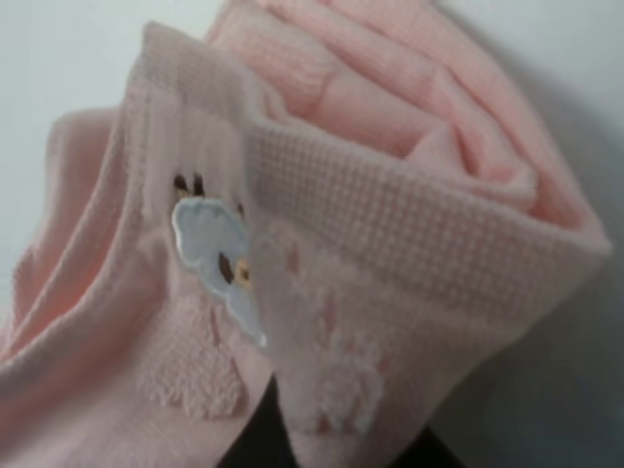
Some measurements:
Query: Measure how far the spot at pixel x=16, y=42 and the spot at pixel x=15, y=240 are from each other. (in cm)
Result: about 8.7 cm
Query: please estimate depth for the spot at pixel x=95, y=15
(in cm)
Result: about 21.0 cm
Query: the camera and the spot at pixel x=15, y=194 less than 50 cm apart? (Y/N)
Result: Y
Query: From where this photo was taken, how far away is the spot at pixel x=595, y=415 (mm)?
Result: about 104 mm
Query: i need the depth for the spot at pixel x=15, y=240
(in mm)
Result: about 273 mm
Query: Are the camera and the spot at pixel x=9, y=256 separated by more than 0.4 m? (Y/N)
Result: N
